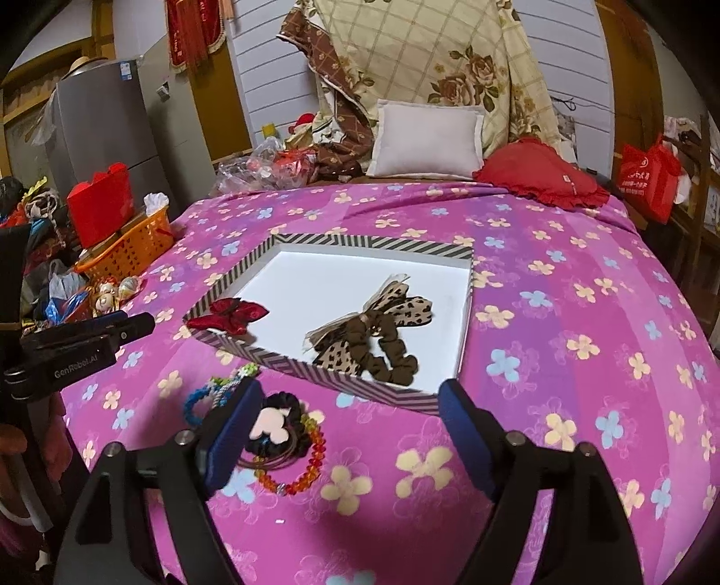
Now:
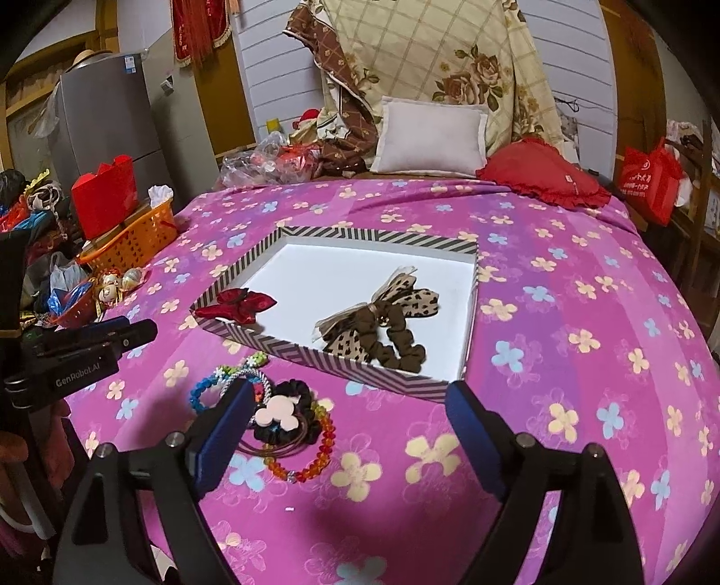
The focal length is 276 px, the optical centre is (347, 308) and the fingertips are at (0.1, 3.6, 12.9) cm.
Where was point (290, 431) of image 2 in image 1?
[280, 444]
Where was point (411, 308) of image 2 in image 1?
[403, 317]
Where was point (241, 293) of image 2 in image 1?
[234, 303]
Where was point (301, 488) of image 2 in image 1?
[291, 500]
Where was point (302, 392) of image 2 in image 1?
[292, 404]
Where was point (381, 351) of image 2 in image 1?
[372, 362]
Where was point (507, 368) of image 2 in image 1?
[503, 378]
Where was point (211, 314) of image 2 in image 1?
[203, 325]
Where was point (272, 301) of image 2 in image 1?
[264, 311]
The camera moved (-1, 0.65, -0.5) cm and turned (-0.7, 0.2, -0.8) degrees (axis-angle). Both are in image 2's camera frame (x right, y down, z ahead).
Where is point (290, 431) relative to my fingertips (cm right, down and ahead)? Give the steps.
Match in image 1: (280, 444)
Lens distortion: too large to triangulate
Depth ≈ 20.2 cm
Right of the camera ≈ -4.5 cm
Down from the camera ≈ 9.9 cm
From the fingertips = (right, down, depth) - fingertips = (-4.5, 9.9, 20.2) - (0.1, 3.6, 12.9) = (-4.6, 6.3, 7.3) cm
Would the fingertips close on that exact spot? no
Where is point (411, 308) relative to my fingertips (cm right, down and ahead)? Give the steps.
Match in image 1: (403, 317)
Lens distortion: small
With the camera's turn undone = (403, 317) rotated by (0.7, -0.2, 0.8) degrees = (402, 314)
Disparity in x = 402 - 411 = -9 px, too small to triangulate
Depth ≈ 29.0 cm
Right of the camera = (x - centre x) * depth / focal length = (411 - 347) * 29.0 / 276 = 6.7 cm
Down from the camera = (y - centre y) * depth / focal length = (308 - 308) * 29.0 / 276 = 0.0 cm
From the fingertips = (right, down, depth) - fingertips = (6.7, 0.0, 29.0) - (0.1, 3.6, 12.9) = (6.6, -3.6, 16.1) cm
Would the fingertips close on that exact spot? no
